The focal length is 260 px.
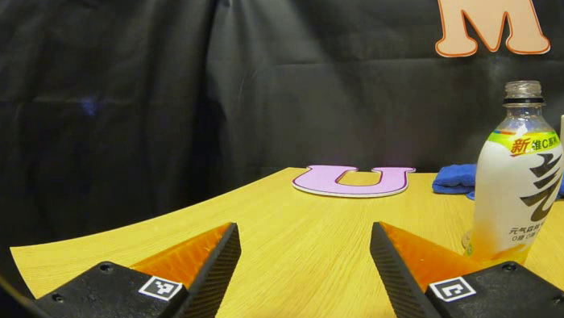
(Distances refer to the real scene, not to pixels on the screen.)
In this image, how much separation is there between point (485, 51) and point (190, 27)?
959mm

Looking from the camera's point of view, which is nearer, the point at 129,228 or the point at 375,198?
the point at 129,228

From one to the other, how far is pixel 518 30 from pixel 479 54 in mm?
164

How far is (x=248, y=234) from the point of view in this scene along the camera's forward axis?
1.262 feet

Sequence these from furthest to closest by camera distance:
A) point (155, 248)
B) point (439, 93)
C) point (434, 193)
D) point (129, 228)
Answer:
point (439, 93) > point (434, 193) > point (129, 228) > point (155, 248)

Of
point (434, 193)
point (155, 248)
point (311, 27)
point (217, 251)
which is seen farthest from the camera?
point (311, 27)

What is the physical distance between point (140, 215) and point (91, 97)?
16.12 inches

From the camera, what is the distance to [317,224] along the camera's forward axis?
0.410 meters

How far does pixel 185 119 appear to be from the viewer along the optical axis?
810 millimetres

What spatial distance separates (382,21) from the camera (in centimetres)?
62.0

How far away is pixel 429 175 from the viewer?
645 mm

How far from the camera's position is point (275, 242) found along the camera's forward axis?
0.355 meters

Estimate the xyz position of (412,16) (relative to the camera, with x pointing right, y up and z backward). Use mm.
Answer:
(371, 450, -560)

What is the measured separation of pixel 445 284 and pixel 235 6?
1075mm

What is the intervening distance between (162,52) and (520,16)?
1.108m

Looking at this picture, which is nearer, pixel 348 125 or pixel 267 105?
pixel 348 125

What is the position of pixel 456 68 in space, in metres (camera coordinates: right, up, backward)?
(0.479, 0.266, -0.549)

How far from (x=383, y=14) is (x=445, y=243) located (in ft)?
2.315

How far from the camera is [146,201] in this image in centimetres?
71.7

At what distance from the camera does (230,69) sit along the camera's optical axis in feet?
2.795

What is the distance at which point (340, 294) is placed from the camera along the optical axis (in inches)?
8.85

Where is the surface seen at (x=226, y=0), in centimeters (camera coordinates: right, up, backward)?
(-24.9, 69.6, -83.2)

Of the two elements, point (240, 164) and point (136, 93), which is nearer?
point (136, 93)
